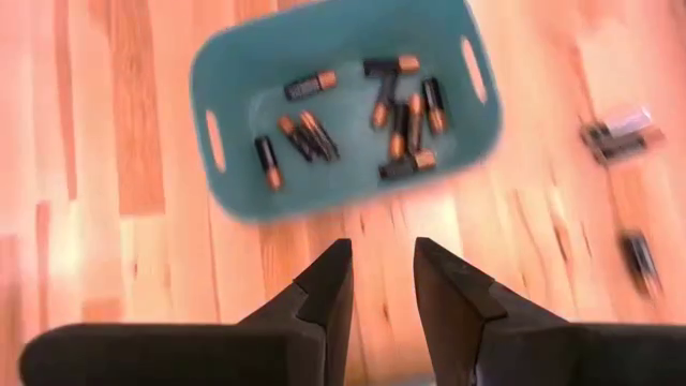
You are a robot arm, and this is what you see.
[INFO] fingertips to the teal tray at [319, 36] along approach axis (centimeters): 21.2
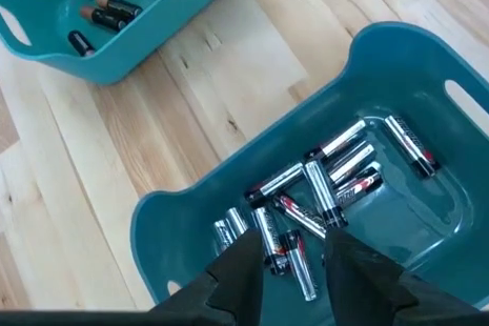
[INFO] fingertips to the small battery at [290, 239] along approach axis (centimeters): 11.7
